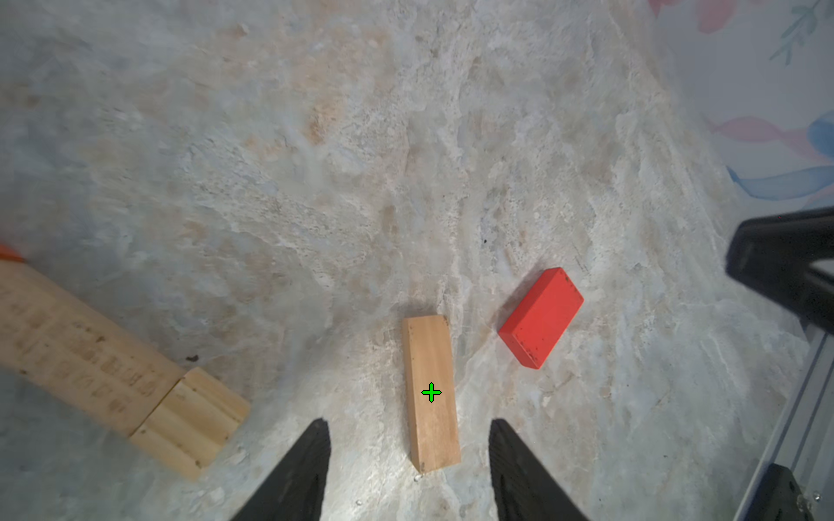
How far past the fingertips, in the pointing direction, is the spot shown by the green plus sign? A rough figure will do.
51 millimeters.

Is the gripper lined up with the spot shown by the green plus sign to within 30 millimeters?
No.

